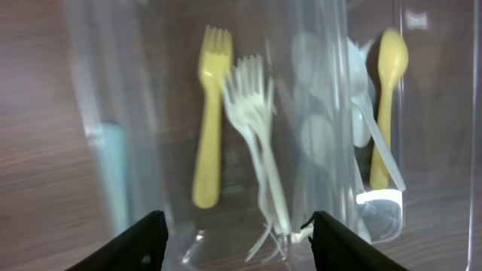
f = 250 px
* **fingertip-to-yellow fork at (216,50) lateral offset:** 2.1 cm to the left
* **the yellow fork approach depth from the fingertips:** 15.6 cm
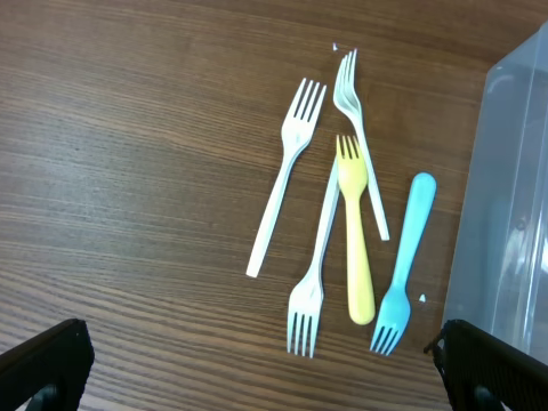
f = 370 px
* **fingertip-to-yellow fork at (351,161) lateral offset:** 7.0 cm to the right
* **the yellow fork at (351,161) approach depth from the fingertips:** 22.9 cm
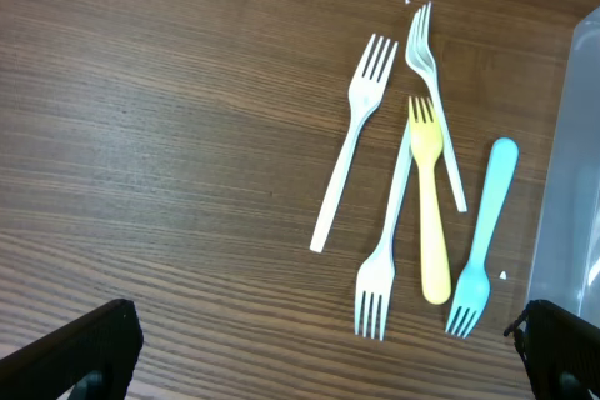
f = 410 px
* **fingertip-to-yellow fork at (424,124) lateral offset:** 7.0 cm to the right
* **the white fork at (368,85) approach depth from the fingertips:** 24.5 cm
